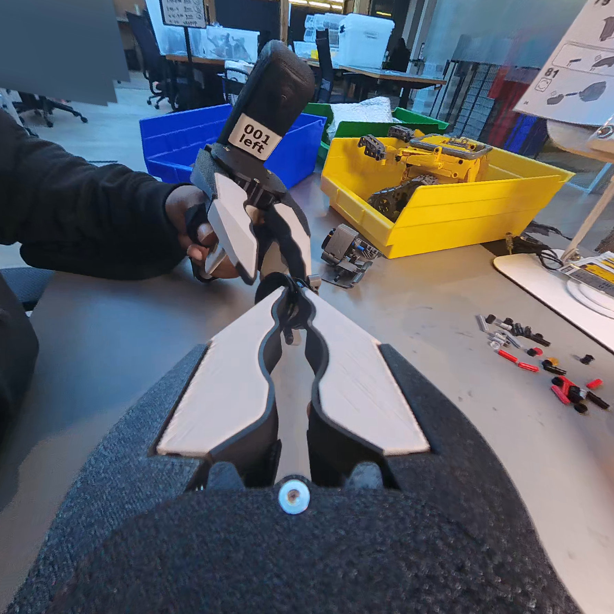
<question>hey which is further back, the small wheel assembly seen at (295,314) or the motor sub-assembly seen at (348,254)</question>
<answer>The motor sub-assembly</answer>
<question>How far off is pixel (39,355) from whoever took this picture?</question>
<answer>22.5 cm</answer>
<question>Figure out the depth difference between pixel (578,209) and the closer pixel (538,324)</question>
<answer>239.7 cm</answer>
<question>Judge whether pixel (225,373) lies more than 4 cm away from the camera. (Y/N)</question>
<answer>Y</answer>
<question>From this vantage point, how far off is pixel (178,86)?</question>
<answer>270.8 cm</answer>
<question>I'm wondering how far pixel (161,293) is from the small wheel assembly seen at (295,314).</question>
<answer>21.9 cm</answer>
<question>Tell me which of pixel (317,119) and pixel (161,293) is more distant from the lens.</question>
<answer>Pixel (317,119)</answer>
